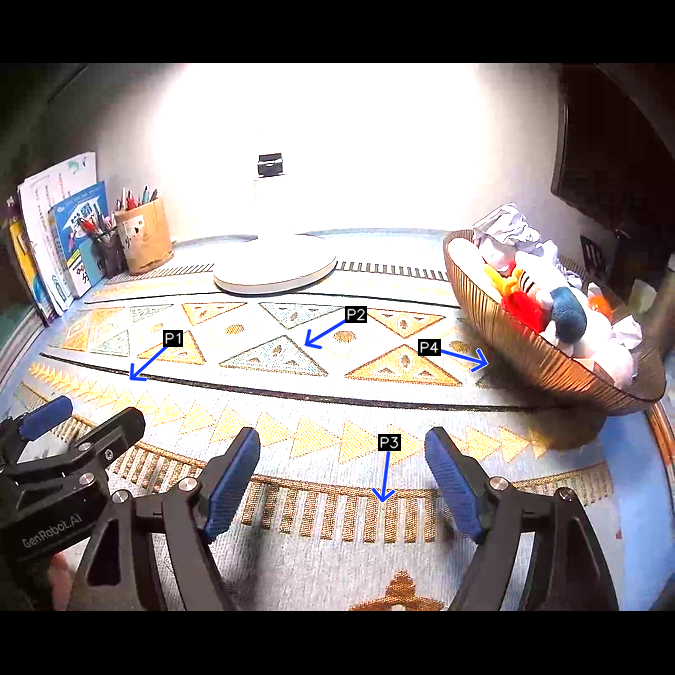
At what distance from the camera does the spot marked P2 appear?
210 mm

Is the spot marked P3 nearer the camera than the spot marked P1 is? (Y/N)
Y

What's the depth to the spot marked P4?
197 mm

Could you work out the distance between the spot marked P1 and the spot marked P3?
225 mm

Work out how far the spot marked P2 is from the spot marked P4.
152 mm

